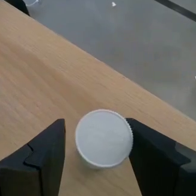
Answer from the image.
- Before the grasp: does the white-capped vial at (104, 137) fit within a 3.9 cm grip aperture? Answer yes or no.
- yes
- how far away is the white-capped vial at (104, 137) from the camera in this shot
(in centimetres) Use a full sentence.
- The distance between the lens and the white-capped vial at (104, 137) is 8.6 cm.
